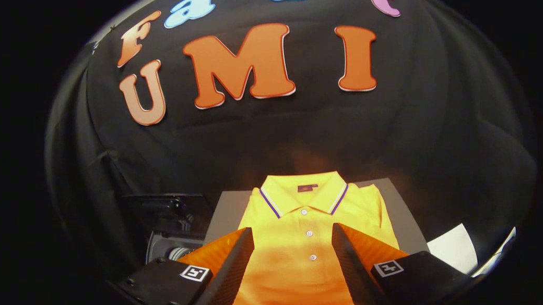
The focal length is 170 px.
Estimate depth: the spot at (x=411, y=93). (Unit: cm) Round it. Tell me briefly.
Estimated at 53 cm.
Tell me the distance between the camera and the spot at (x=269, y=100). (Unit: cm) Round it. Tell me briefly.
Around 62 cm.
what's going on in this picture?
a gripper is reaching toward a yellow polo shirt laid out in front of a black cloth backdrop with colorful letters on it.
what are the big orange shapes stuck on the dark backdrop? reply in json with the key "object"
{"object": "letters"}
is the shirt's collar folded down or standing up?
folded down
